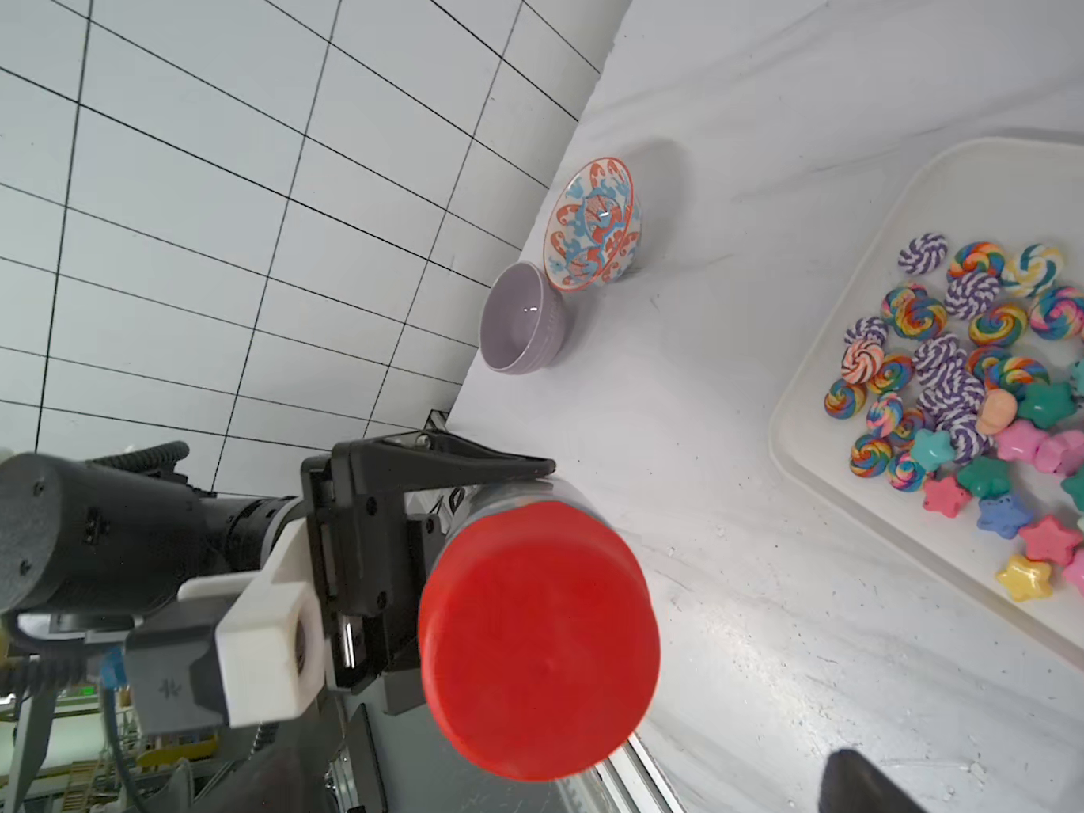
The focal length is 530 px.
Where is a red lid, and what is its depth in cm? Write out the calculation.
Pixel: (539, 624)
Edges: (422, 673), (653, 613)
Size in the image = sqrt((653 - 422)^2 + (673 - 613)^2) = 239 px
Real size: about 6.1 cm
Distance = focal length * real size / size in the image = 530 * 6.1 / 239 = 13.5 cm
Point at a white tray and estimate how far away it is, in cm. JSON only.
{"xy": [1061, 192], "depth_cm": 29.6}
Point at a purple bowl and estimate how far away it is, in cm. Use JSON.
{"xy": [512, 321], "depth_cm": 61.8}
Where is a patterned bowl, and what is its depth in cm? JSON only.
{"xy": [596, 215], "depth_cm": 55.7}
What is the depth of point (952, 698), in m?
0.308
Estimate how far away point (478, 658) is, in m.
0.135
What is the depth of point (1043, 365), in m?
0.294
